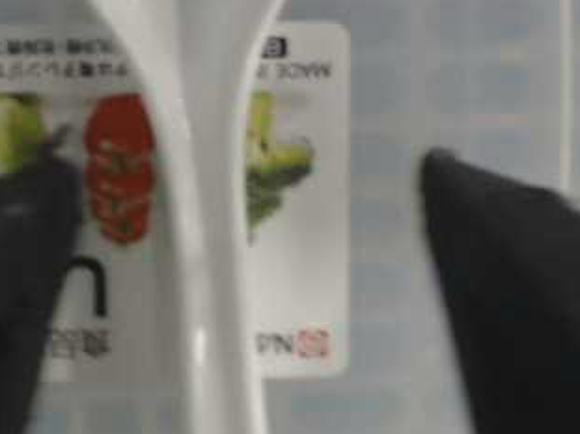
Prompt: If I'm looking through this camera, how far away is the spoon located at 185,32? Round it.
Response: 16 centimetres.

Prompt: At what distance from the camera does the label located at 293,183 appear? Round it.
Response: 17 centimetres.

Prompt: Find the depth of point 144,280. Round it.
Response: 18 centimetres.

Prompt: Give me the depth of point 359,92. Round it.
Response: 17 centimetres.

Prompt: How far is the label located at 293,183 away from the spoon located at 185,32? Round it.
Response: 3 centimetres.

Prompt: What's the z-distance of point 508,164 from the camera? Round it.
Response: 17 centimetres.

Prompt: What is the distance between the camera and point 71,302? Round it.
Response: 18 centimetres.

